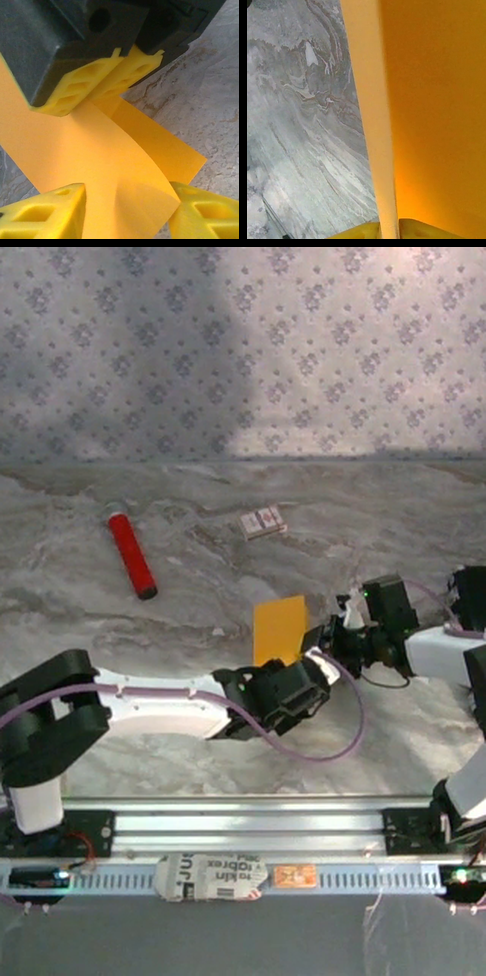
| required lateral move for the sheet at (453, 95) | Right |
| Wrist image vertical direction from the tool axis for the sheet at (453, 95) | Up |
